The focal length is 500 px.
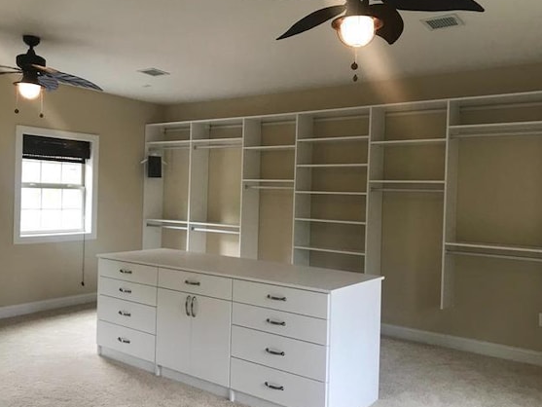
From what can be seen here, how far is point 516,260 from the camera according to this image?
455cm

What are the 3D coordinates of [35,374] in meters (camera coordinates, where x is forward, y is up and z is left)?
(3.76, -1.29, 1.78)

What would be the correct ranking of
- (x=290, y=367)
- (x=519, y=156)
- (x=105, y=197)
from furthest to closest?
(x=105, y=197) > (x=519, y=156) > (x=290, y=367)

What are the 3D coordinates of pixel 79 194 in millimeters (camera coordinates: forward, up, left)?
(6255, 116, 2404)

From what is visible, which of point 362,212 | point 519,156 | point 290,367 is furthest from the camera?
point 362,212

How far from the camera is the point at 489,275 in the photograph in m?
4.69

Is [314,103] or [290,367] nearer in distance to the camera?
[290,367]

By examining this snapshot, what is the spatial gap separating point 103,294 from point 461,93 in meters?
3.78

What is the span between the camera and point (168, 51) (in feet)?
14.3

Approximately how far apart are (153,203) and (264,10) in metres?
4.26

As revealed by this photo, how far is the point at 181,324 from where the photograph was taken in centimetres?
363

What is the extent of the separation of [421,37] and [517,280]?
235 centimetres

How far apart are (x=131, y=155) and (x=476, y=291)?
4541 mm

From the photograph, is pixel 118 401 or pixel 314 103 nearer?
pixel 118 401

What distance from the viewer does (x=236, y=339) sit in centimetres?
333

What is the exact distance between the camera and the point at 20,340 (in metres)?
4.58

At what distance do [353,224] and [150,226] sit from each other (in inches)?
122

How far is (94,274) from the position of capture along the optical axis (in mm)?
6347

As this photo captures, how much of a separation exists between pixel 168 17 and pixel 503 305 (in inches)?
149

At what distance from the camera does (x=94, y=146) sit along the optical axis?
247 inches

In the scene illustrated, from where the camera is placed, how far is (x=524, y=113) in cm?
449

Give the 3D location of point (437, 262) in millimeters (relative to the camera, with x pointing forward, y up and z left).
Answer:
(4986, -582, -1645)

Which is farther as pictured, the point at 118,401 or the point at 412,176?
the point at 412,176
